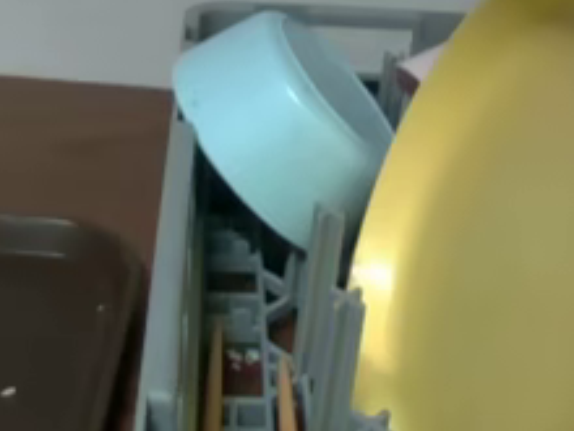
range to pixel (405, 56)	0.481 metres
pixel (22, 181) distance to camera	0.478 metres
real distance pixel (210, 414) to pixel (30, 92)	0.343 metres
